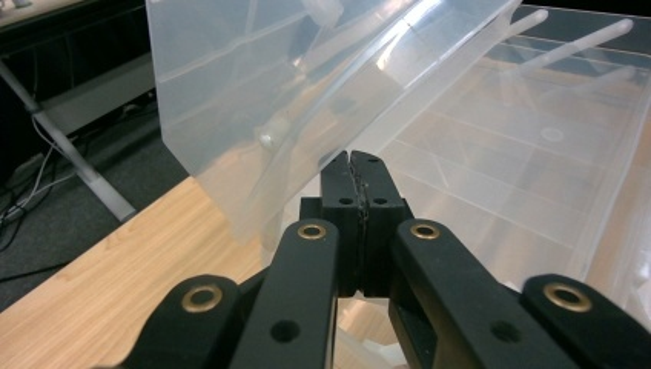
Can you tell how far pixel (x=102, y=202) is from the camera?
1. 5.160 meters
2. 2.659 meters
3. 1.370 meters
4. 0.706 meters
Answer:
3
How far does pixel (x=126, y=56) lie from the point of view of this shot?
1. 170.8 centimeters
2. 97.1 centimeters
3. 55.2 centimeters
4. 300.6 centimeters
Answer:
1
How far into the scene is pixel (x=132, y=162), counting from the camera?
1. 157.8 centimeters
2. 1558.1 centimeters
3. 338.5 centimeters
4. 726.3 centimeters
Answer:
1
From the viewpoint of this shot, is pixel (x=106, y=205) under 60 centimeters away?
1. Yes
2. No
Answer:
2
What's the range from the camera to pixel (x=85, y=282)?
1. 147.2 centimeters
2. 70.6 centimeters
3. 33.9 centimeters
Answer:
3
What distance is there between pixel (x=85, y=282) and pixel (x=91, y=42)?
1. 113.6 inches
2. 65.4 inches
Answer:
2
